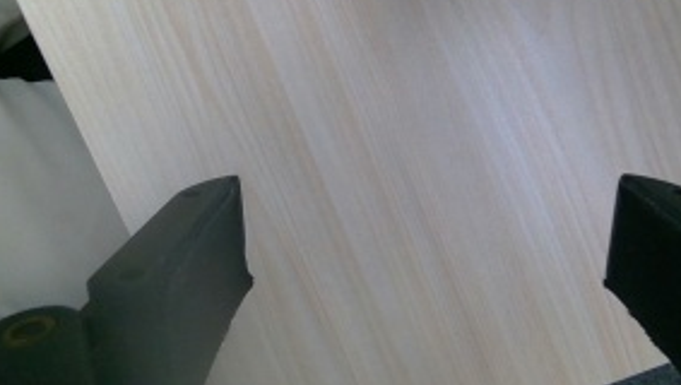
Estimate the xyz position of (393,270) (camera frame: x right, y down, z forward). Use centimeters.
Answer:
(2.9, 4.2, 28.2)

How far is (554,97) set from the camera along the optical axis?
25.4cm

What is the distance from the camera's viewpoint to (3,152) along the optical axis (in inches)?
15.05

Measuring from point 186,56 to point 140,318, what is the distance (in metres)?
0.225

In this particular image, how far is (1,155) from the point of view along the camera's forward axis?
38.1 cm

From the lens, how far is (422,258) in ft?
0.914

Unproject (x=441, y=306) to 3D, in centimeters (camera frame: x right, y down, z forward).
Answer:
(5.6, 6.2, 28.2)

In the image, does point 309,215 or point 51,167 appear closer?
point 309,215

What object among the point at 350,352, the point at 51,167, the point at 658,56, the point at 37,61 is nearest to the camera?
the point at 658,56

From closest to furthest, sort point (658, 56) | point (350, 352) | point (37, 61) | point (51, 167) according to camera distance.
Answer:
point (658, 56), point (350, 352), point (51, 167), point (37, 61)

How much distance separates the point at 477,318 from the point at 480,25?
0.507ft

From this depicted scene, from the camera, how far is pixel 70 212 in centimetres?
37.4

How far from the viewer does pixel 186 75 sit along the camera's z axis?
0.272m

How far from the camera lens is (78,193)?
375 millimetres

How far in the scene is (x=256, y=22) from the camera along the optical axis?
0.864 feet

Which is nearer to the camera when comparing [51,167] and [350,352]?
[350,352]

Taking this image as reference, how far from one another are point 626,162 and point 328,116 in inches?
6.11

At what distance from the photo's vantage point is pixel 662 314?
8.2 centimetres

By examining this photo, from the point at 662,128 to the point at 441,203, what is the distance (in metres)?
0.118

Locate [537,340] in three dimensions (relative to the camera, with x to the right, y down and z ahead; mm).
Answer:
(108, 81, 279)

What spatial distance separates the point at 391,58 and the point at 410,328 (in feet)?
0.475

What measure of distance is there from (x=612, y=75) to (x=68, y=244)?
0.357 m

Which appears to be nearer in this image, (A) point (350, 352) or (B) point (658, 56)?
(B) point (658, 56)
